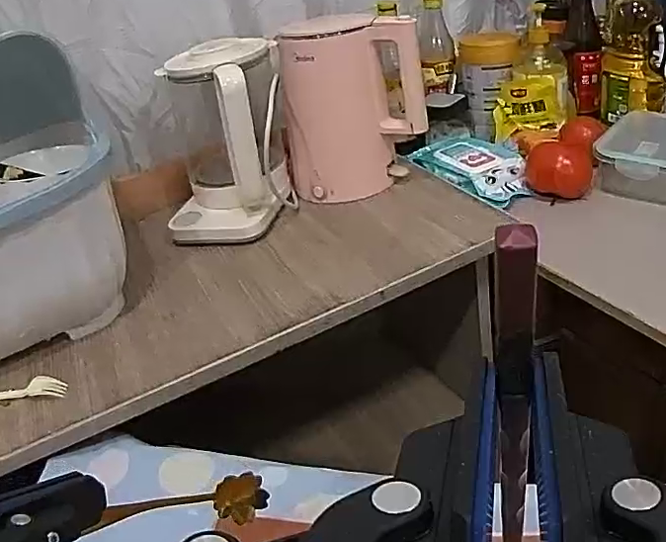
A string stretched from the point at column 250, row 329 to the point at column 374, row 246 would measure 18.3 centimetres.
The camera is separated from the point at column 340, row 377 by 103.7 centimetres.
Of the point at column 196, row 167 and the point at column 374, row 246, the one in front from the camera's view is the point at column 374, row 246.
Weighing the point at column 428, row 364 against the point at column 121, row 393 for camera distance, the nearer is the point at column 121, row 393.
